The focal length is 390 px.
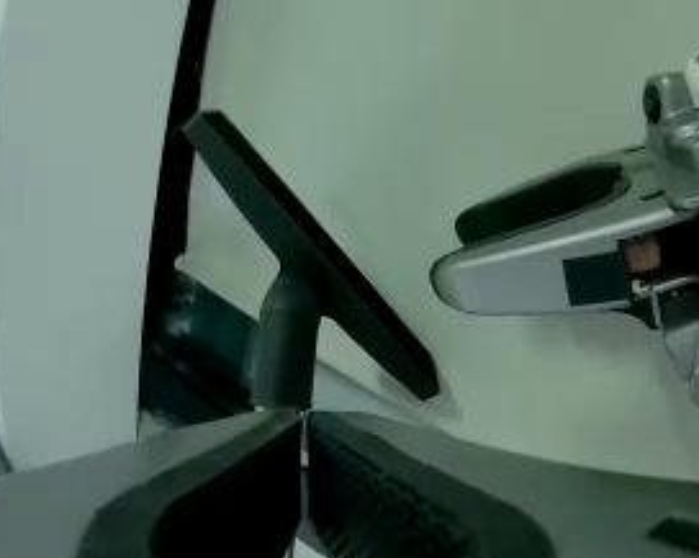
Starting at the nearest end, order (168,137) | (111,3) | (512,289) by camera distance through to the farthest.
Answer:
(512,289) < (111,3) < (168,137)

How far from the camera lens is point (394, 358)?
287 millimetres

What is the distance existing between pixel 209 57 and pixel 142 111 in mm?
103

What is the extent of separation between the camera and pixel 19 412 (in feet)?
1.20

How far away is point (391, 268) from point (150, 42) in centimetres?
35.3

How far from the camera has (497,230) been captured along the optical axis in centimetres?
21.9

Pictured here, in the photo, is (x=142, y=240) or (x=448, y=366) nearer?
(x=448, y=366)

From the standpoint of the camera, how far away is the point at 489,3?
24.2cm

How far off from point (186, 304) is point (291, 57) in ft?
1.56

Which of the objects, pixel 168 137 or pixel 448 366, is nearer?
pixel 448 366

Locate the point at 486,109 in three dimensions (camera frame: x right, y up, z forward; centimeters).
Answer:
(10.4, 12.3, 26.5)

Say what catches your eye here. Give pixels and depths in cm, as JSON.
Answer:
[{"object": "nozzle", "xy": [312, 253], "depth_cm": 24.5}]

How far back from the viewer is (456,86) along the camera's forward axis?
0.27 meters

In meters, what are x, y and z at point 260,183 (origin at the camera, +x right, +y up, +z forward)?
(-0.053, 0.057, 0.225)

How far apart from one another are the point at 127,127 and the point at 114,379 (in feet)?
1.12

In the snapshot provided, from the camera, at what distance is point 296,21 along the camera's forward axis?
1.059 feet

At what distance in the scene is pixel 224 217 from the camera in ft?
1.42

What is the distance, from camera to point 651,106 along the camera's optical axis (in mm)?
143
